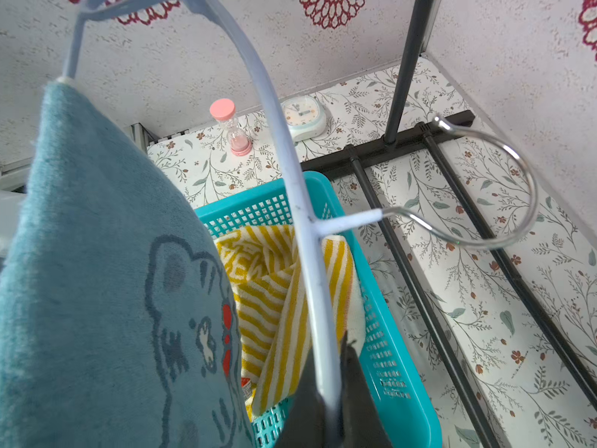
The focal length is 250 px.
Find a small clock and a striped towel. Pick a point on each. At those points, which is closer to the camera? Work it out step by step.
Small clock: pixel (305, 115), depth ≈ 53.7 cm
Striped towel: pixel (258, 251), depth ≈ 40.2 cm
Comparison: 40.2 < 53.7
Answer: striped towel
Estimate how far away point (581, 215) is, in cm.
46.4
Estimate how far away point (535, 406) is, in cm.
34.3
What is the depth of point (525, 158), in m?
0.536
